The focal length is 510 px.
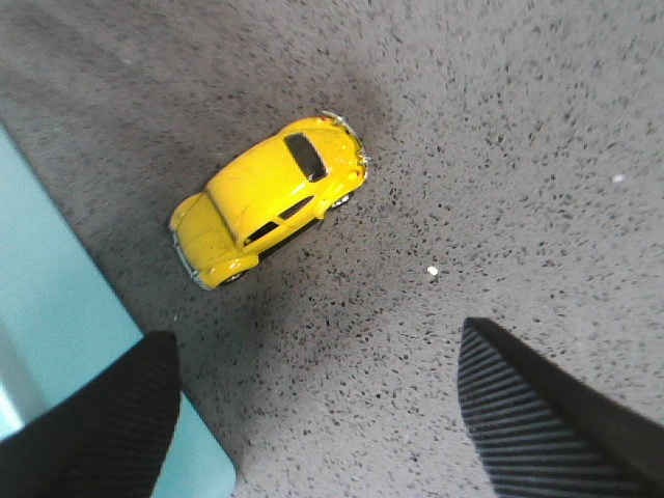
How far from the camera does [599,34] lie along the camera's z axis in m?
0.228

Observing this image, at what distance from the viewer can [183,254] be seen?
26.1cm

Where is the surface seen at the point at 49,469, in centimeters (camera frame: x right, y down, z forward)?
(-3.6, 3.1, 6.5)

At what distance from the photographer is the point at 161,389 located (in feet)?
0.323

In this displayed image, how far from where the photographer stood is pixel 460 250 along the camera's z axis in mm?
239

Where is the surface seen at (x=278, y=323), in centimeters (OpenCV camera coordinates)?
(-2.8, 5.0, 26.4)

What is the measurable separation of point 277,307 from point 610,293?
6.10 inches

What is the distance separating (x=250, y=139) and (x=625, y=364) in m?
0.207

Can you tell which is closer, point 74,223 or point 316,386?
point 316,386

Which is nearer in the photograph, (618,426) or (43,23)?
(618,426)

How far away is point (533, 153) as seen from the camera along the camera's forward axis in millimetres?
232

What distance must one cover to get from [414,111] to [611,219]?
0.101 meters

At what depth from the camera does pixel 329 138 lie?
24.1cm

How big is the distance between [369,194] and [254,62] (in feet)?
0.320

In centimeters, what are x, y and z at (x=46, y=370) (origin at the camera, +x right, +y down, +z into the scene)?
(-10.9, 5.5, 19.5)

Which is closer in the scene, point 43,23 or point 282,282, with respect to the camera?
point 282,282

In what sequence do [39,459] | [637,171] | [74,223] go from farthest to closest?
1. [74,223]
2. [637,171]
3. [39,459]

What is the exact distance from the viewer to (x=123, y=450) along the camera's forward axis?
0.083 m

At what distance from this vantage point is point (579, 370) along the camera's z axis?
22.2 centimetres

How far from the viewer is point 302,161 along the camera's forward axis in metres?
0.234

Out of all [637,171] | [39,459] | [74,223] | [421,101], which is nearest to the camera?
[39,459]

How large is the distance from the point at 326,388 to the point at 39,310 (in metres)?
0.133

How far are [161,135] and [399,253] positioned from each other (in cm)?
15.2
